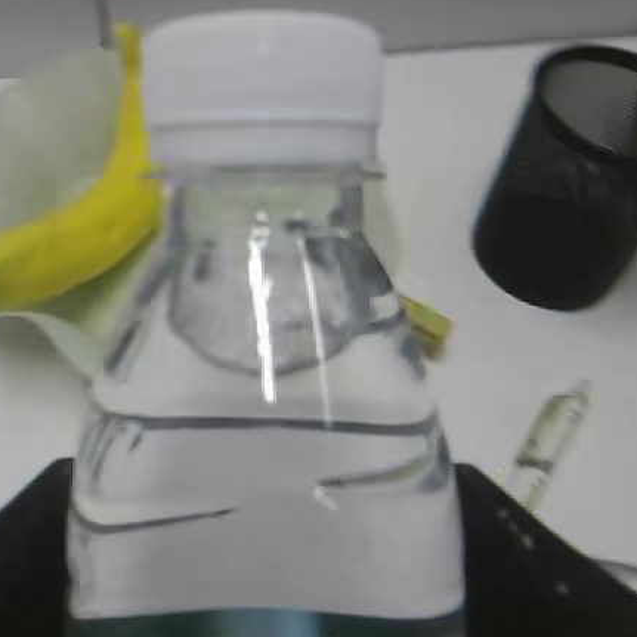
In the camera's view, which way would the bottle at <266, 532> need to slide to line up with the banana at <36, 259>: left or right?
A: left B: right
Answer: A
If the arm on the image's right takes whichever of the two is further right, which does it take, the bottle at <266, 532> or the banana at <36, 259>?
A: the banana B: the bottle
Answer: B
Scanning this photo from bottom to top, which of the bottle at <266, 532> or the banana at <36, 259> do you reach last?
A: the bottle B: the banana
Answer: B
